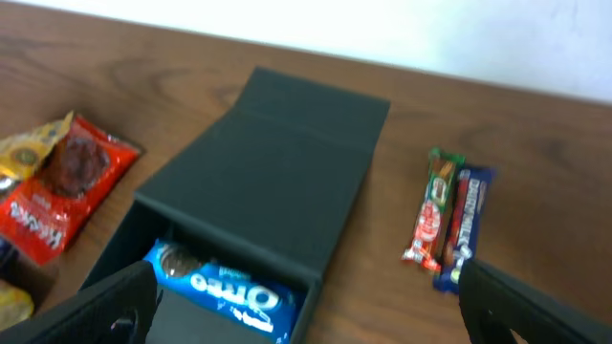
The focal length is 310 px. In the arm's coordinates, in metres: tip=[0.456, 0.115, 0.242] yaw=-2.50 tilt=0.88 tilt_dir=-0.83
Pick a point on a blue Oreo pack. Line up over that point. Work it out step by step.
Blue Oreo pack: pixel (253, 301)
Where the gripper would land: (331, 307)
Gap right in the image ≈ -0.071 m
Gap up in the image ≈ 0.003 m
Image right, in the arm's axes = (cos(yaw), sin(yaw)) = (cos(-2.50), sin(-2.50)) = (-0.801, -0.598)
Image up, in the arm's axes = (-sin(yaw), cos(yaw)) = (0.598, -0.801)
Move = gap right × image right + gap up × image up = -0.071 × (-0.801, -0.598) + 0.003 × (0.598, -0.801) = (0.059, 0.040) m
New position = tip + move = (0.456, 0.115) + (0.059, 0.040) = (0.515, 0.155) m
Distance to move = √(0.059² + 0.040²) = 0.071 m
Lined up to begin with (within 0.02 m)? 0.071 ≥ 0.02, so no
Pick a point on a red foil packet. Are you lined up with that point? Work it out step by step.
Red foil packet: pixel (48, 208)
Where the gripper would land: (331, 307)
Gap right in the image ≈ -0.331 m
Gap up in the image ≈ 0.104 m
Image right, in the arm's axes = (cos(yaw), sin(yaw)) = (cos(-2.50), sin(-2.50)) = (-0.801, -0.598)
Image up, in the arm's axes = (-sin(yaw), cos(yaw)) = (0.598, -0.801)
Move = gap right × image right + gap up × image up = -0.331 × (-0.801, -0.598) + 0.104 × (0.598, -0.801) = (0.327, 0.115) m
New position = tip + move = (0.456, 0.115) + (0.327, 0.115) = (0.783, 0.230) m
Distance to move = √(0.327² + 0.115²) = 0.347 m
Lined up (within 0.02 m)? 0.347 ≥ 0.02, so no
